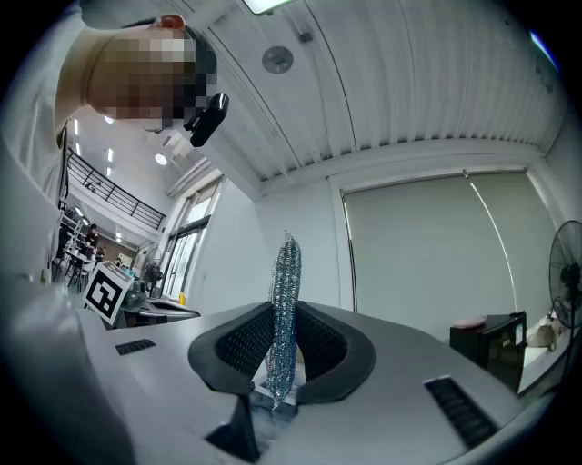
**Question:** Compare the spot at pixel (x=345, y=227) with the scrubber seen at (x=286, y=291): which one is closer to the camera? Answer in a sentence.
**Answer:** The scrubber seen at (x=286, y=291) is closest.

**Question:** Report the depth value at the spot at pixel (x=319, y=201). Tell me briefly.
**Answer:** Roughly 1.57 m.

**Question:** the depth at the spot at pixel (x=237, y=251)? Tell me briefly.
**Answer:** About 1.77 m from the camera.

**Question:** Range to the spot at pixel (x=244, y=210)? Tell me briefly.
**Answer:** Roughly 2.10 m from the viewpoint.

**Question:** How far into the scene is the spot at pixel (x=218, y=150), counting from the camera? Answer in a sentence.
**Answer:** The camera is 1.33 m from the spot at pixel (x=218, y=150).

